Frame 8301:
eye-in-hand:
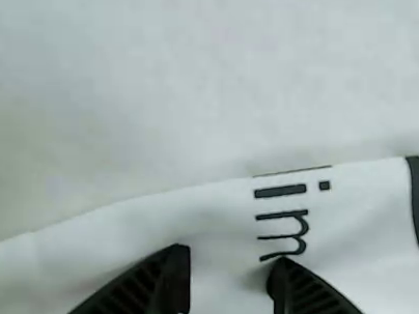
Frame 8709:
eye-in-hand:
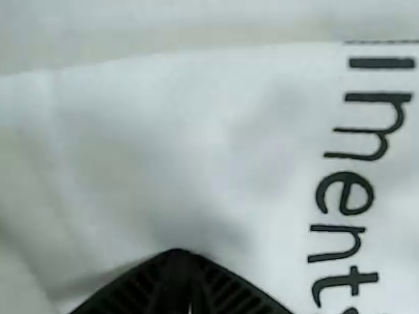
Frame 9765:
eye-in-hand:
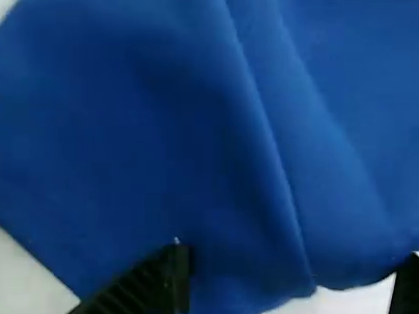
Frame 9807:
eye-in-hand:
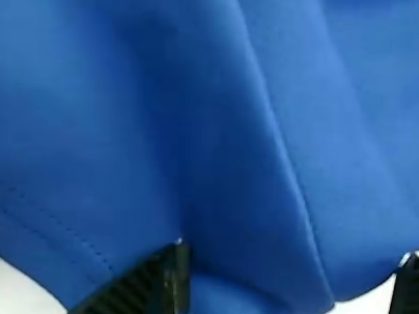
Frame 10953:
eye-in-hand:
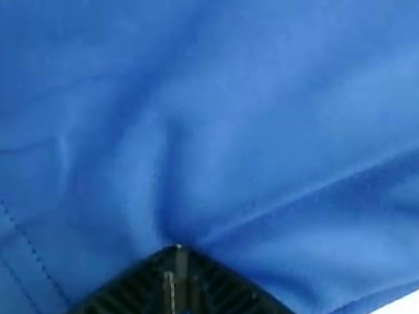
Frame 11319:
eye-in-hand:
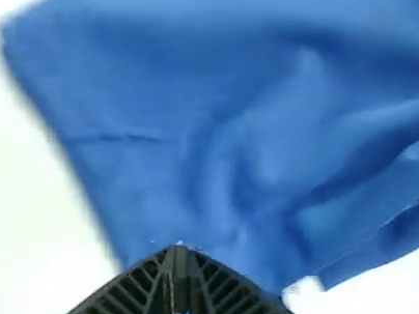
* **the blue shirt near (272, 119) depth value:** 18.9 centimeters.
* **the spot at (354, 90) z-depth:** 18.7 centimeters.
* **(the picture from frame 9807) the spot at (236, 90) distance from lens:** 10.9 centimeters.
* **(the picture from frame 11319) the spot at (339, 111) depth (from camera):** 18.7 centimeters.
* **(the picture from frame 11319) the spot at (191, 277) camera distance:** 11.2 centimeters.
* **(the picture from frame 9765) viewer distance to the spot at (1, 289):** 15.7 centimeters.
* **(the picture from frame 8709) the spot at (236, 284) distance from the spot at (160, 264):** 2.6 centimeters.
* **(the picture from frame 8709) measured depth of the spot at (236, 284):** 12.5 centimeters.
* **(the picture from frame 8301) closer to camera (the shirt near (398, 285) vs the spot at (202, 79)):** The spot at (202, 79).
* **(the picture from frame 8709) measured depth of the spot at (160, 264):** 13.8 centimeters.
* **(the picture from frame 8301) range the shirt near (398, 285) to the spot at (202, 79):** 8.6 centimeters.
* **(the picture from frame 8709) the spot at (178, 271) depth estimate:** 13.5 centimeters.
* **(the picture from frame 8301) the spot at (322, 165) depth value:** 12.3 centimeters.
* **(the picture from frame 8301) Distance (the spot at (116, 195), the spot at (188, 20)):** 4.9 centimeters.
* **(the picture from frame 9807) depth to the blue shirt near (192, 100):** 11.6 centimeters.
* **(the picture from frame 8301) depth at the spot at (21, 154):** 11.9 centimeters.
